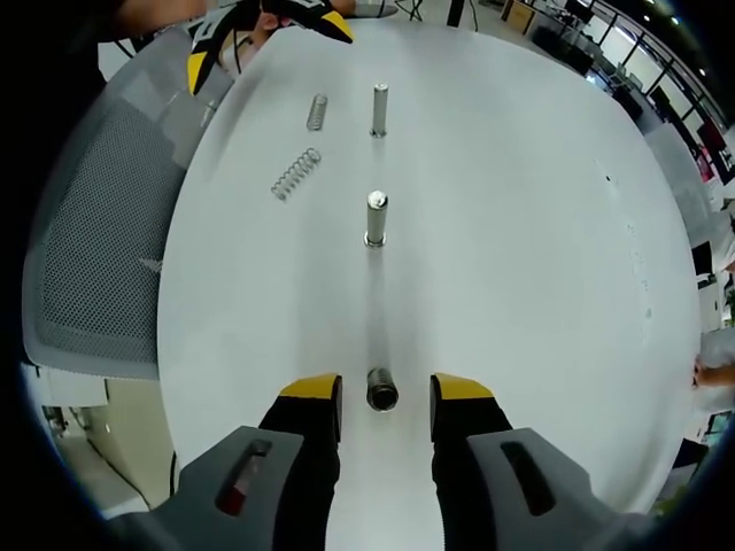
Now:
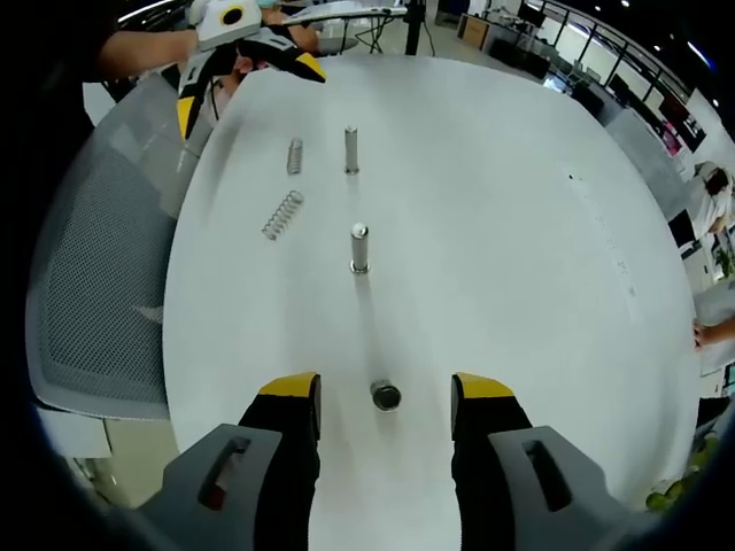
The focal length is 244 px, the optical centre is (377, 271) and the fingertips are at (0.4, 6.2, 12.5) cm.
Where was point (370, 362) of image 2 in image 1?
[372, 346]
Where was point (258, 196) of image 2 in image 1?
[272, 152]
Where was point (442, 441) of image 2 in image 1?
[426, 441]
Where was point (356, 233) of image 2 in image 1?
[373, 203]
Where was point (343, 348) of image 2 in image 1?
[349, 326]
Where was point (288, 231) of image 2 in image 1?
[299, 192]
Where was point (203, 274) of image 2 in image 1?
[206, 231]
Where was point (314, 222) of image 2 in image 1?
[329, 184]
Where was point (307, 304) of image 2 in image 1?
[312, 274]
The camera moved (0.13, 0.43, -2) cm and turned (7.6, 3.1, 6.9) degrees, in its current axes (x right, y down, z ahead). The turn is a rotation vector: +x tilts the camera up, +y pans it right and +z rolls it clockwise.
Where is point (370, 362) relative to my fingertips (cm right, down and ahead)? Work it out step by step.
In image 1: (372, 346)
Lens distortion: too large to triangulate
Depth ≈ 17.5 cm
Right of the camera ≈ -0.6 cm
Down from the camera ≈ 6.9 cm
From the fingertips = (right, down, depth) - fingertips = (-0.6, 6.9, 17.5) - (0.4, 6.2, 12.5) = (-1.0, 0.7, 5.0) cm
Between the fingers? no
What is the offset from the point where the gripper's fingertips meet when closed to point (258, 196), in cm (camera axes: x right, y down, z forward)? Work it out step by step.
In image 1: (272, 152)
Lens distortion: too large to triangulate
Depth ≈ 23.1 cm
Right of the camera ≈ -12.8 cm
Down from the camera ≈ -8.0 cm
From the fingertips = (right, down, depth) - fingertips = (-12.8, -8.0, 23.1) - (0.4, 6.2, 12.5) = (-13.2, -14.2, 10.6) cm
Between the fingers? no
